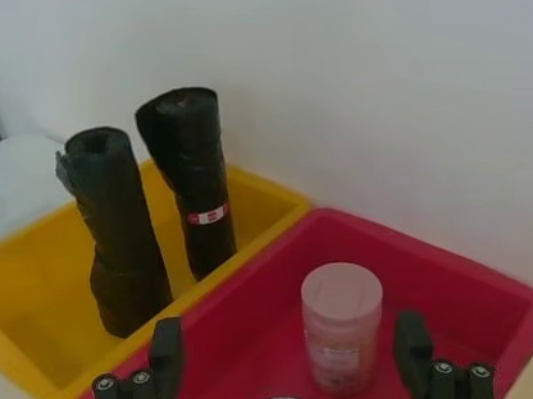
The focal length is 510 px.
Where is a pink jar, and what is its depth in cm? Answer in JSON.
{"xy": [342, 325], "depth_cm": 29.6}
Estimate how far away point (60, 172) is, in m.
0.31
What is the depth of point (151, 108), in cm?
36.1
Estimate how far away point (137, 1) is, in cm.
44.8
